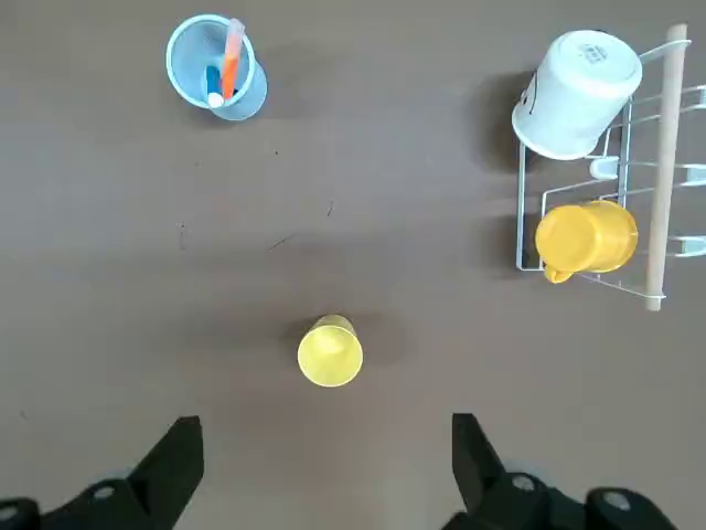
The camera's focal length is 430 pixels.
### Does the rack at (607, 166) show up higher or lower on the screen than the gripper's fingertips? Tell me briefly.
The rack at (607, 166) is higher in the photo.

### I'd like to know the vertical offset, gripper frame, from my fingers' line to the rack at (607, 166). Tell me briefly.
11.9 cm up in the tool frame.

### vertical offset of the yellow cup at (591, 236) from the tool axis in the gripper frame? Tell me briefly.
Estimate: 5.4 cm up.

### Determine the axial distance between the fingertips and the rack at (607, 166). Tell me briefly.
25.2 cm forward.

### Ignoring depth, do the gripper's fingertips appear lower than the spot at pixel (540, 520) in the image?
No.

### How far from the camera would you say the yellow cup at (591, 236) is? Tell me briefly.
Close to 39.3 cm.

